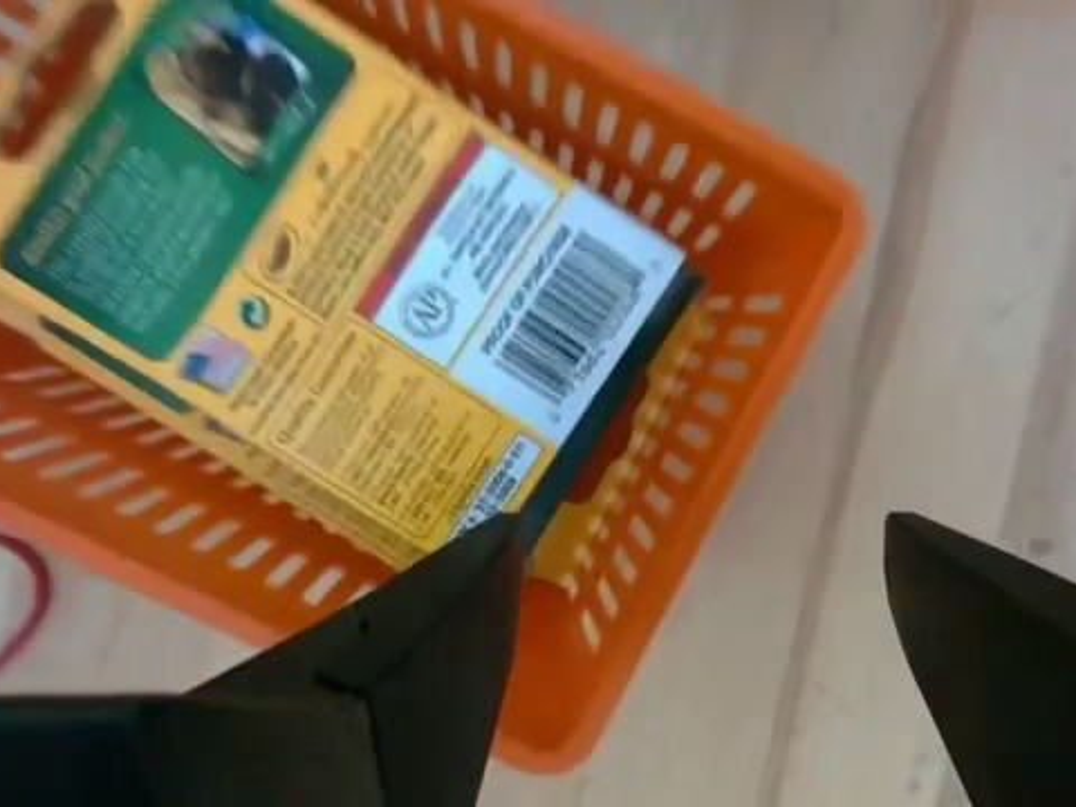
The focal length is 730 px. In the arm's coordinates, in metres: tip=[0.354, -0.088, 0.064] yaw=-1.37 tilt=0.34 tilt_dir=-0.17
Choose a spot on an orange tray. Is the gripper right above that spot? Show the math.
Orange tray: at (36, 451)
Spot straight below the gripper: (681, 520)
Offset right in the picture ≈ -0.109 m
Offset up in the picture ≈ 0.013 m
Picture right, in the arm's axes = (cos(yaw), sin(yaw)) = (cos(-1.37), sin(-1.37)) = (0.199, -0.980)
Picture up, in the arm's axes = (-sin(yaw), cos(yaw)) = (0.980, 0.199)
Move = offset right * picture right + offset up * picture up = -0.109 * (0.199, -0.980) + 0.013 * (0.980, 0.199) = (-0.009, 0.109) m
Goal = tip + move = (0.354, -0.088) + (-0.009, 0.109) = (0.345, 0.021) m
Distance to move = sqrt((-0.009)^2 + 0.109^2) = 0.109 m
Lined up (within 0.02 m)? 0.109 >= 0.02, so no
